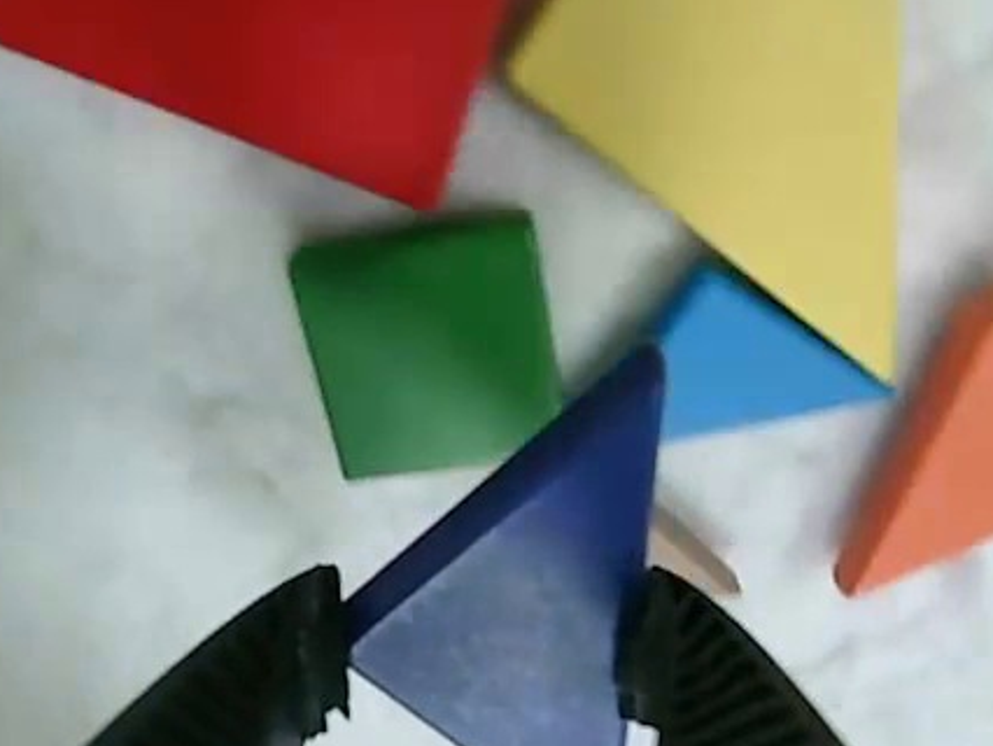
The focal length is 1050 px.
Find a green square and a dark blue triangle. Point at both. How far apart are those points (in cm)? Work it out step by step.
Green square: pixel (427, 318), depth ~ 14.6 cm
Dark blue triangle: pixel (488, 628), depth ~ 12.4 cm
Gap in the image plane ~ 4.1 cm
Depth gap = 14.6 - 12.4 = 2.2 cm
Distance = sqrt(gap in the image plane**2 + depth gap**2) = sqrt(4.1**2 + 2.2**2) = 4.7 cm
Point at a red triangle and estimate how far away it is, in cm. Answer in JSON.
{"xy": [322, 38], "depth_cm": 13.1}
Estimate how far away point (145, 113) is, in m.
0.144
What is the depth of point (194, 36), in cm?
13.1
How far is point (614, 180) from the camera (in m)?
0.146
